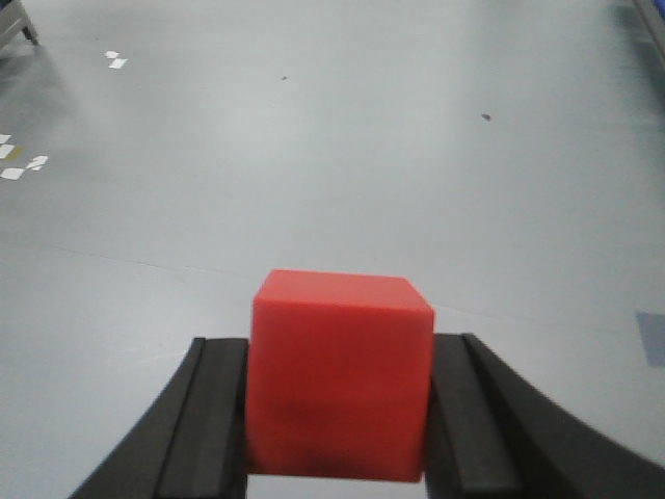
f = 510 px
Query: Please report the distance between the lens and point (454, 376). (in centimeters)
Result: About 9.6 centimeters.
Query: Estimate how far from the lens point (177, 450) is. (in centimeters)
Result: About 15.1 centimeters.
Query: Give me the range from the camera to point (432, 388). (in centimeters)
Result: About 10.1 centimeters.
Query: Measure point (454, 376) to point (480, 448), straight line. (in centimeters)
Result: About 1.9 centimeters.
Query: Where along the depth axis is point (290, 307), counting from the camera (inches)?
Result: About 3.6 inches.
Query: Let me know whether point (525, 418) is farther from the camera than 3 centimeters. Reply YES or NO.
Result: YES.
